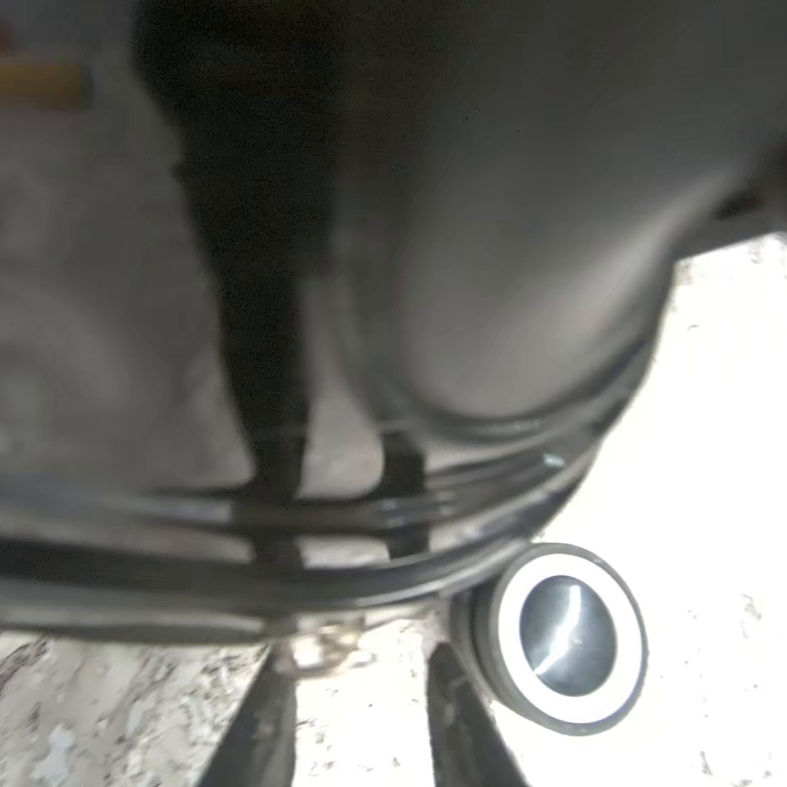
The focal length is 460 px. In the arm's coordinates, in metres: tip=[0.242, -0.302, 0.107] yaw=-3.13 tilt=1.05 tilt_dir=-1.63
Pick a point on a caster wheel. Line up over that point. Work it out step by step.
Caster wheel: pixel (546, 628)
Where the gripper would land: (319, 685)
Offset right in the image ≈ 0.078 m
Offset up in the image ≈ 0.016 m
Image right, in the arm's axes = (cos(yaw), sin(yaw)) = (cos(-3.13), sin(-3.13)) = (-1.000, -0.012)
Image up, in the arm's axes = (-sin(yaw), cos(yaw)) = (0.012, -1.000)
Move = offset right × image right + offset up × image up = 0.078 × (-1.000, -0.012) + 0.016 × (0.012, -1.000) = (-0.078, -0.017) m
New position = tip + move = (0.242, -0.302) + (-0.078, -0.017) = (0.164, -0.319) m
Length of the move = √((-0.078)² + (-0.017)²) = 0.080 m
Already lined up (within 0.02 m)? 0.080 ≥ 0.02, so no
